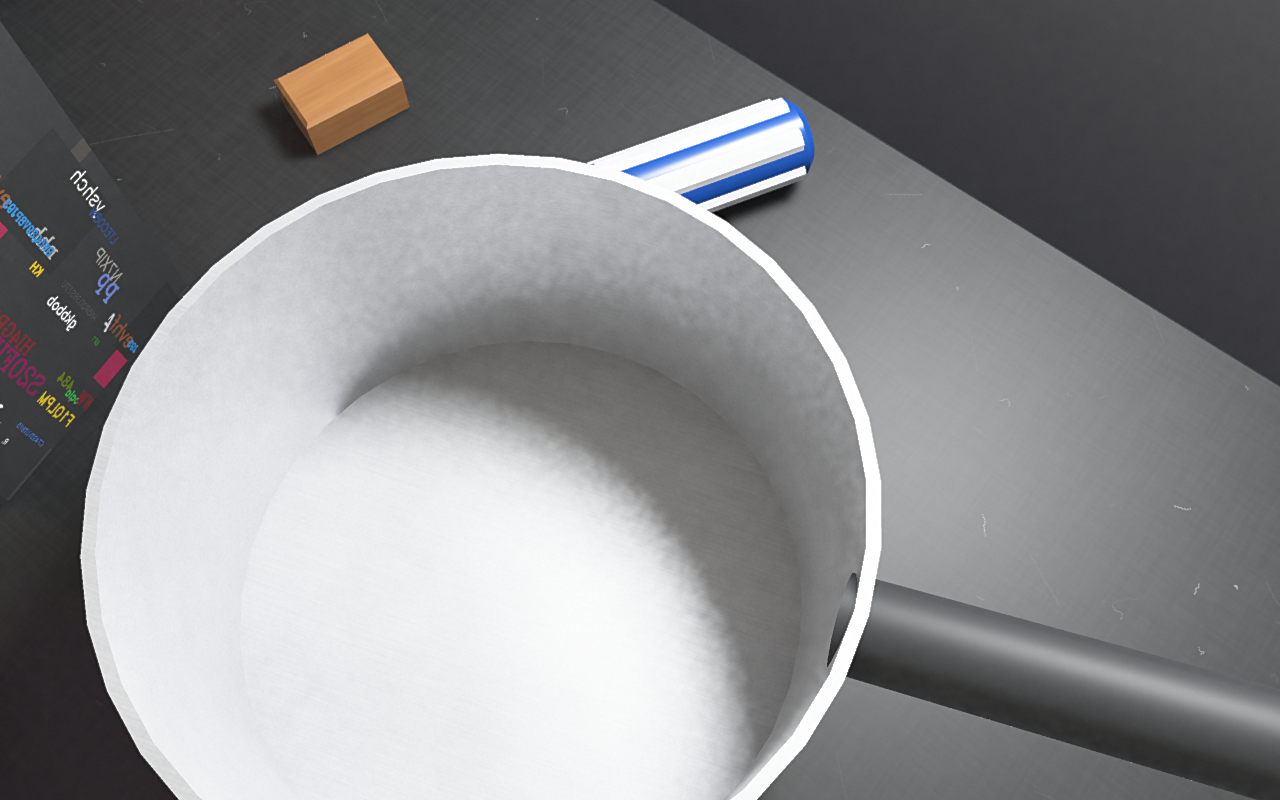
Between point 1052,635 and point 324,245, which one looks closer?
point 1052,635

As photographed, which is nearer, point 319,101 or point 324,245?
point 324,245

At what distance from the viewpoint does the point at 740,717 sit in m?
0.326

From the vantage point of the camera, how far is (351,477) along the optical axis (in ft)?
1.159

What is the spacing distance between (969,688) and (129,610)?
0.586 feet

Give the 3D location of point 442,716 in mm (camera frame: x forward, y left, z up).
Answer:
(326, 54, -86)

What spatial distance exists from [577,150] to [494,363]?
0.085 metres

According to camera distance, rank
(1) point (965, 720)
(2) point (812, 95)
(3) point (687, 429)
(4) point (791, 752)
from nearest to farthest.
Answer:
(4) point (791, 752)
(1) point (965, 720)
(3) point (687, 429)
(2) point (812, 95)

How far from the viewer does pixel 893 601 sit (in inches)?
9.72

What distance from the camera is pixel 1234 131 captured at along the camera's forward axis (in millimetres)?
553

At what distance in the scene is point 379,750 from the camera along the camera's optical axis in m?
0.322

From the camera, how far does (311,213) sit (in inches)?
11.17

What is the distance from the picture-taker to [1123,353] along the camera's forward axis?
1.228 feet

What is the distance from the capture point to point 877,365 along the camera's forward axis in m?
0.373

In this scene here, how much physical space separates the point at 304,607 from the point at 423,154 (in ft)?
0.517

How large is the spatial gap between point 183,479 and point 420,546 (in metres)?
0.073

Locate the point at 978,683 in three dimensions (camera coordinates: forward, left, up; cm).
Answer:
(23.8, -6.7, -5.6)
